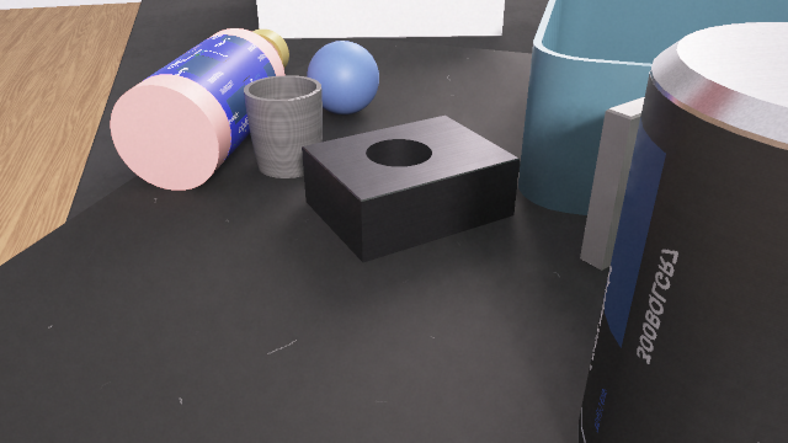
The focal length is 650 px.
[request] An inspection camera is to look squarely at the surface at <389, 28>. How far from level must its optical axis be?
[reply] 0 deg
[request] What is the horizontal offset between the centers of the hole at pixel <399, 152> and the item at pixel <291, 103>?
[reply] 0.07 meters
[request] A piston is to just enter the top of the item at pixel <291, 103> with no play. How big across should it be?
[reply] 0.03 meters
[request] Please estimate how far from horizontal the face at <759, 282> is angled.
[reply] 90 deg
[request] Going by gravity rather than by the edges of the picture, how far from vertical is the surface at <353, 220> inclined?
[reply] 0 deg
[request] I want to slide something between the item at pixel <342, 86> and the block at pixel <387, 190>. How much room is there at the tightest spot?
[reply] 0.07 meters
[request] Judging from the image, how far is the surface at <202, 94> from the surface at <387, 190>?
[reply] 0.10 meters
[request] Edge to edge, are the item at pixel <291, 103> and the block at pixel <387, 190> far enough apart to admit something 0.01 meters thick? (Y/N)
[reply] Y
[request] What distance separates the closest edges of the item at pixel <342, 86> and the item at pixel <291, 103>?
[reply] 0.04 meters
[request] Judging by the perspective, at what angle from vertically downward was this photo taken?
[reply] 59 deg
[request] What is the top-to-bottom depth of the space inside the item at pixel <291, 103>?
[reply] 0.03 meters
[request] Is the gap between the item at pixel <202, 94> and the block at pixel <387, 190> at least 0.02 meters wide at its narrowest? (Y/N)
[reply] Y
